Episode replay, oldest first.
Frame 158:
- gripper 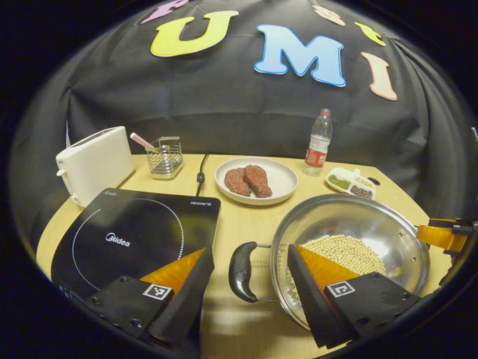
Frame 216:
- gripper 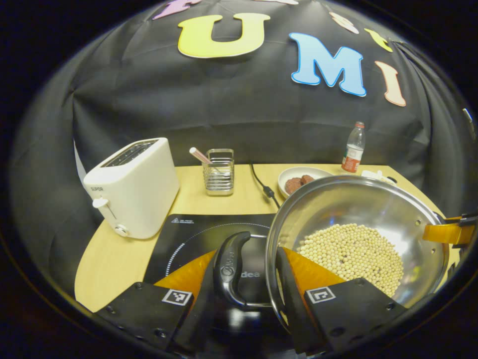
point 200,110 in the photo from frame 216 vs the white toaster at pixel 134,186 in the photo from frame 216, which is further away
point 200,110 in the photo from frame 216
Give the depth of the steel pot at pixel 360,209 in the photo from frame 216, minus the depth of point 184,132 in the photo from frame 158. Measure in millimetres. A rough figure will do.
-355
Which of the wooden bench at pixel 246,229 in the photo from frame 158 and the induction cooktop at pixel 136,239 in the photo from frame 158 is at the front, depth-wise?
induction cooktop
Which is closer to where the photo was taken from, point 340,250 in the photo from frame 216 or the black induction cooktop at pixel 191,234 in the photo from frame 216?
point 340,250 in the photo from frame 216
